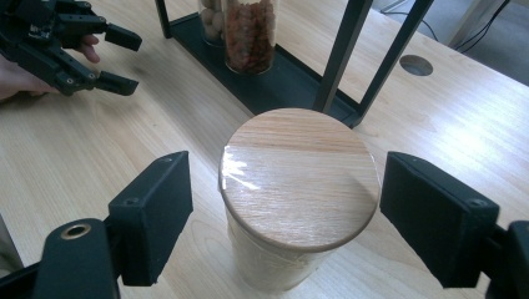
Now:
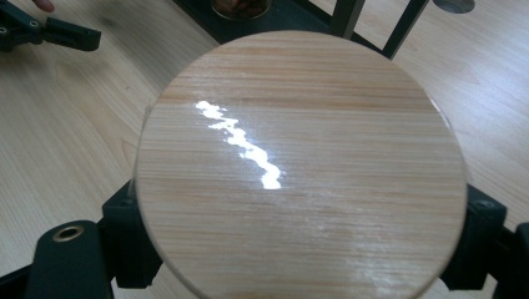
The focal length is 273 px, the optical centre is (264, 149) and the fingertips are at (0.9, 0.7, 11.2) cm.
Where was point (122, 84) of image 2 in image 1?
[151, 121]
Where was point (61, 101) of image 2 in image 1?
[100, 134]
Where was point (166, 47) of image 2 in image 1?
[187, 93]
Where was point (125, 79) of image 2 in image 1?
[153, 117]
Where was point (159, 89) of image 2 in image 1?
[181, 127]
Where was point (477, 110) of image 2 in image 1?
[434, 152]
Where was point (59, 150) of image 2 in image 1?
[97, 173]
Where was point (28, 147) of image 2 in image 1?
[72, 170]
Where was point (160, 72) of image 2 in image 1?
[182, 114]
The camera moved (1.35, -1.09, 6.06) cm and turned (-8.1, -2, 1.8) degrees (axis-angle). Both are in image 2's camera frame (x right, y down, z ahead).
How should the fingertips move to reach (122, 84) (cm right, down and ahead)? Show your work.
Same point in image 1: (151, 121)
Lens distortion: small
Corrected for the turn = (151, 121) rotated by (8.1, 2, -1.8) degrees = (158, 85)
Parallax in x = 158 - 122 = 36 px
Pixels from centre = 158 - 264 = -106 px
Depth = (focal length × move right - pixels from centre × move ahead) / parallax = (273 × 1.35 - (-106) × 6.06) / 36 = (368.55 - (-642.36)) / 36 = 1010.91 / 36 = 28.1 cm
Right of the camera = (x - centre x) × depth / focal length = (122 - 264) × 28.1 / 273 = -14.6 cm
Down from the camera = (y - centre y) × depth / focal length = (84 - 149) × 28.1 / 273 = -6.7 cm
From the fingertips = (right, down, depth) - fingertips = (-14.6, -6.7, 28.1) - (0.9, 0.7, 11.2) = (-15.5, -7.4, 16.9) cm
If I closed now, would that point be between the fingertips? no
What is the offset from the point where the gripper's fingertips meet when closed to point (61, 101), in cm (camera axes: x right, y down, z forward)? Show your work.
Same point in image 1: (100, 134)
Lens distortion: small
Corrected for the turn = (100, 134) rotated by (8.1, 2, -1.8) degrees = (109, 100)
Parallax in x = 109 - 61 = 48 px
Pixels from centre = 109 - 264 = -155 px
Depth = (focal length × move right - pixels from centre × move ahead) / parallax = (273 × 1.35 - (-155) × 6.06) / 48 = (368.55 - (-939.3)) / 48 = 1307.85 / 48 = 27.2 cm
Right of the camera ≈ -20.4 cm
Down from the camera ≈ -4.9 cm
From the fingertips = (right, down, depth) - fingertips = (-20.4, -4.9, 27.2) - (0.9, 0.7, 11.2) = (-21.3, -5.6, 16.0) cm
If I closed now, would that point be between the fingertips? no
